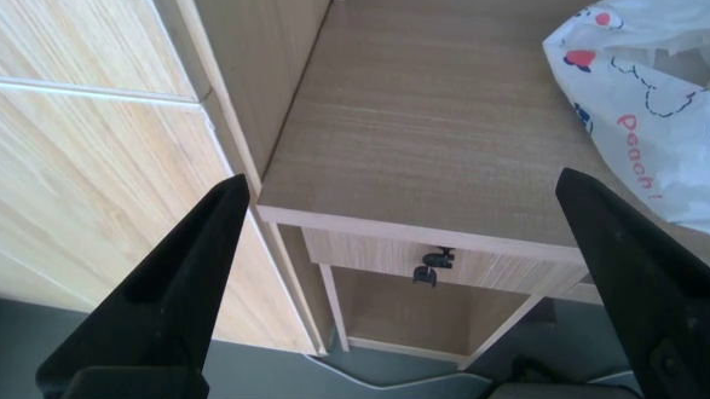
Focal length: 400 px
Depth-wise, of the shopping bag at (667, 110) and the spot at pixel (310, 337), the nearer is the shopping bag at (667, 110).
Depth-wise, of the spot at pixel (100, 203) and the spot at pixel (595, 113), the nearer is the spot at pixel (595, 113).
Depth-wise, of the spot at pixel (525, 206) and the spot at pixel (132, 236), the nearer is the spot at pixel (525, 206).
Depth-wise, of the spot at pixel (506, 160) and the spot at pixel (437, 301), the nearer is the spot at pixel (506, 160).
